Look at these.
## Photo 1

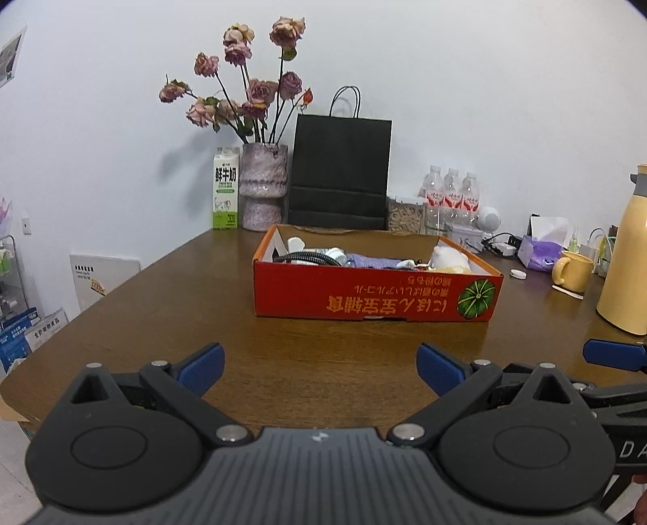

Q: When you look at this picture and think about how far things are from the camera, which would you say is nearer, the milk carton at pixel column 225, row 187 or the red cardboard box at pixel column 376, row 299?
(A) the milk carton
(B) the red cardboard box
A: B
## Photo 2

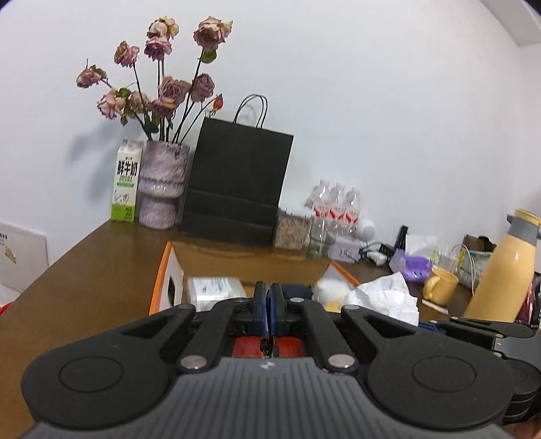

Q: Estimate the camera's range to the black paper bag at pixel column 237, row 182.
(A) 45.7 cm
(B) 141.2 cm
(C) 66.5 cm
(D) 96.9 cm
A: C
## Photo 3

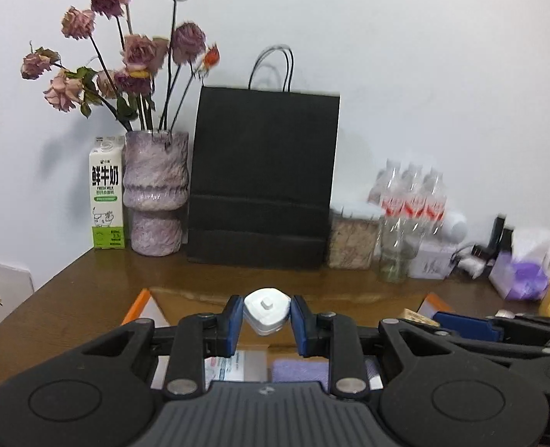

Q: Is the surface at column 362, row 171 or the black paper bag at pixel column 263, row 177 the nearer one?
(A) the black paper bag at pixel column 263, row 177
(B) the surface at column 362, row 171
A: A
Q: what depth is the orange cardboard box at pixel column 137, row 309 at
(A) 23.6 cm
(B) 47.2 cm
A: A
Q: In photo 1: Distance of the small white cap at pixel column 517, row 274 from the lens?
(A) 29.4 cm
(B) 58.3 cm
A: B
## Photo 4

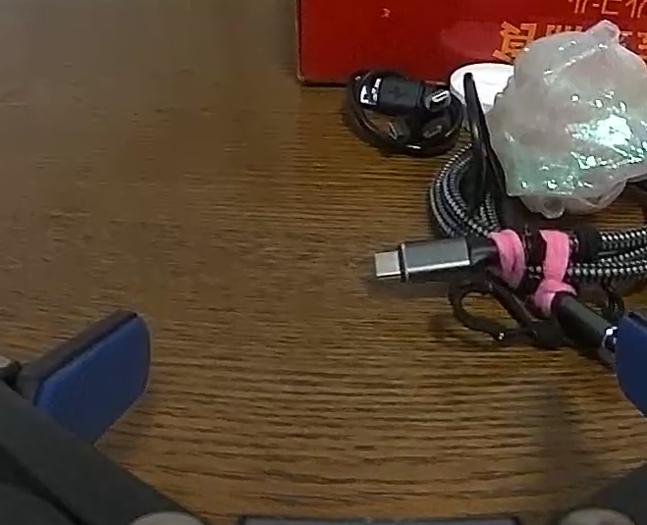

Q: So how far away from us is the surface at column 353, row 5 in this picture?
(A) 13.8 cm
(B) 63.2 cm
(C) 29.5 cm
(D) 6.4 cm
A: C
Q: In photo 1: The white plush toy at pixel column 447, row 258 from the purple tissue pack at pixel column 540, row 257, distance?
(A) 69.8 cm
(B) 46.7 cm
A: B
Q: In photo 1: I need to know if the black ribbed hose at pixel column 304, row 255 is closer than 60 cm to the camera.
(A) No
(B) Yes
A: B
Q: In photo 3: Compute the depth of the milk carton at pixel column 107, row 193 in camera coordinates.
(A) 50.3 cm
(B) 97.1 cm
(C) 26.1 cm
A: A
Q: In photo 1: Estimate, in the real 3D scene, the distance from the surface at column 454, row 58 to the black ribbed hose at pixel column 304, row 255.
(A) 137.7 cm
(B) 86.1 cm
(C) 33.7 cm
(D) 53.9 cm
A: B
